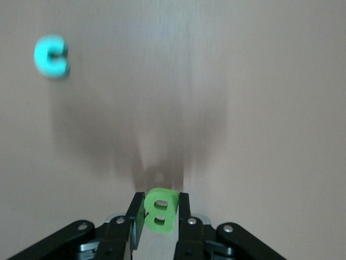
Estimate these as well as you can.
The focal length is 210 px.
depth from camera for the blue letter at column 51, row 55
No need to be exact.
0.15 m
